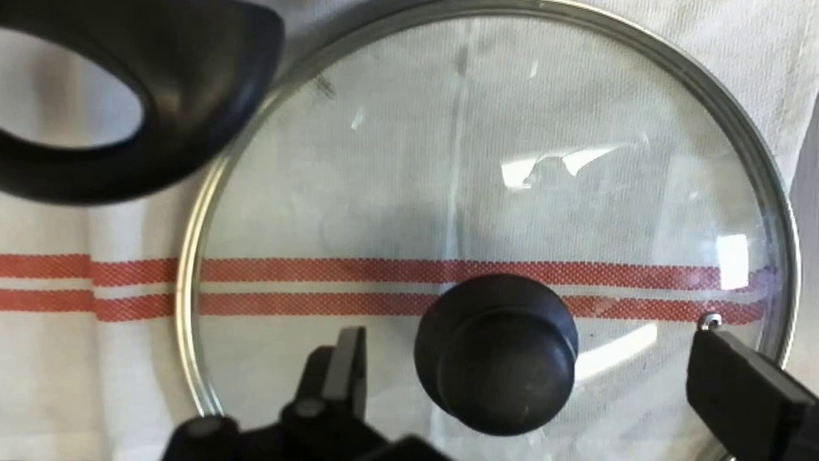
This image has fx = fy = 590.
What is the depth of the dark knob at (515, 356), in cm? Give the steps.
Physical size ≈ 5.2 cm
Edges: (414, 344), (573, 363)
Apparent size = √((573 - 414)² + (363 - 344)²) = 160 px
Distance = focal length · physical size / apparent size = 590 · 5.2 / 160 = 19.2 cm
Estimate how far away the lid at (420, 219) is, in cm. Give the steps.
Physical size ≈ 24.2 cm
Edges: (203, 188), (798, 273)
Apparent size = √((798 - 203)² + (273 - 188)²) = 601 px
Distance = focal length · physical size / apparent size = 590 · 24.2 / 601 = 23.8 cm
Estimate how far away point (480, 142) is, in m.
0.226
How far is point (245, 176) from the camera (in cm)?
22.7
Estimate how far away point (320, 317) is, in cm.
24.2
